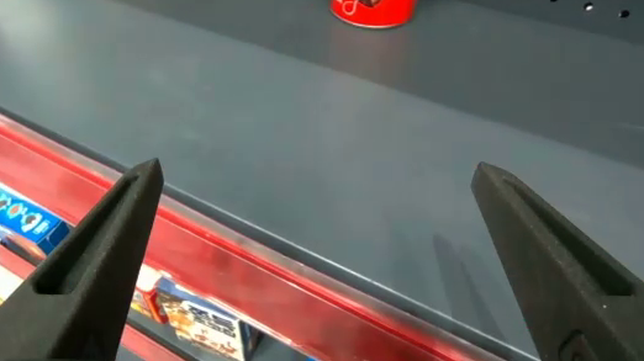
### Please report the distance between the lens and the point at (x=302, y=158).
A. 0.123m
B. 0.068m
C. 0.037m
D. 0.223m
D.

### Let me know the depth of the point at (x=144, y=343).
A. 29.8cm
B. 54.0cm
B.

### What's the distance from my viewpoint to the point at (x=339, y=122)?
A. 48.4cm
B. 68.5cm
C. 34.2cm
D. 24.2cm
D.

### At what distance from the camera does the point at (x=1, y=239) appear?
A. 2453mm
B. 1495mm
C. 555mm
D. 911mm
C.

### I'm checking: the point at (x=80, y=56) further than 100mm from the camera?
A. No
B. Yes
B.

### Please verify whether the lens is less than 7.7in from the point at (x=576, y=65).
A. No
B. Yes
A.

